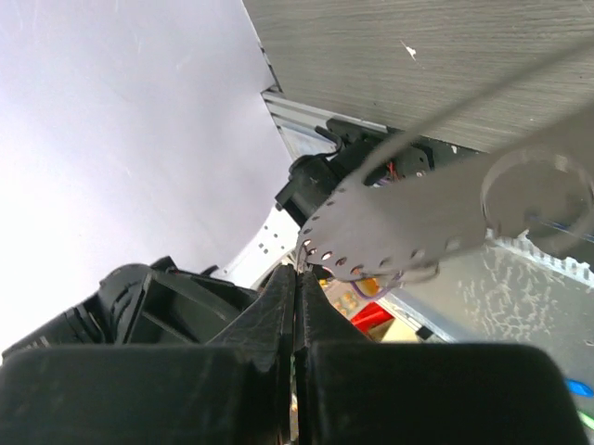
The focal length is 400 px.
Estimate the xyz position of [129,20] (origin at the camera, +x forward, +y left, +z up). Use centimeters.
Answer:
(60.8, 25.2, 30.4)

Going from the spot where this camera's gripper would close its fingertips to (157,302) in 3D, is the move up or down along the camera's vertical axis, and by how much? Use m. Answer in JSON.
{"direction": "down", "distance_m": 0.025}

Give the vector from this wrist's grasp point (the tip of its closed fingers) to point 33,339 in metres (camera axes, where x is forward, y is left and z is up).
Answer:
(0.135, 0.187, -0.064)

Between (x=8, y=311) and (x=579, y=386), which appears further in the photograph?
(x=8, y=311)

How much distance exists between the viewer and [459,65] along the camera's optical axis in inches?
13.59

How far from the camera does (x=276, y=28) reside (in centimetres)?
56.3

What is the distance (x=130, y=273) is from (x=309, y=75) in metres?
0.383

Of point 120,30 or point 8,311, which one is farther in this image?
point 8,311

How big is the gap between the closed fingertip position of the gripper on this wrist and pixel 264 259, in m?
0.382

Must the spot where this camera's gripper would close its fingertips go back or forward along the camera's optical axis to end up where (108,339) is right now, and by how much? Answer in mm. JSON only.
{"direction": "forward", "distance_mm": 145}

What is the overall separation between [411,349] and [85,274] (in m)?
0.781

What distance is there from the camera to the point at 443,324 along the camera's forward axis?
29.54 inches

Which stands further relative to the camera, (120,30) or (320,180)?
(120,30)

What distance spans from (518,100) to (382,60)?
0.154 meters

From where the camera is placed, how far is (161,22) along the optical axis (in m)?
0.632

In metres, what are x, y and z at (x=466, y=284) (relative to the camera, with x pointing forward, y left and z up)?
(0.578, -0.247, -0.090)

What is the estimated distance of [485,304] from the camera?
56.7cm

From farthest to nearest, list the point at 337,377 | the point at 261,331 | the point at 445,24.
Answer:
1. the point at 445,24
2. the point at 261,331
3. the point at 337,377

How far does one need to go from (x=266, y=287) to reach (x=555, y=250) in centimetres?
37.6

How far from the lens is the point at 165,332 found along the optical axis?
21.9 cm

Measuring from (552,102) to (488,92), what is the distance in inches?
2.15

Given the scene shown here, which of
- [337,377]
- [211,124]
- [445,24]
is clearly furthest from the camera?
[211,124]

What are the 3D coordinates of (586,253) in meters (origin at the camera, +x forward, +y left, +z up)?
(0.357, -0.263, -0.028)

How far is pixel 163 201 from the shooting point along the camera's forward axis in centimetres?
73.9

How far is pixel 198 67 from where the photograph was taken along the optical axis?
684mm

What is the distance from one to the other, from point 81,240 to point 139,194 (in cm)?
12.4

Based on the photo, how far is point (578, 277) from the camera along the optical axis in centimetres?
38.5
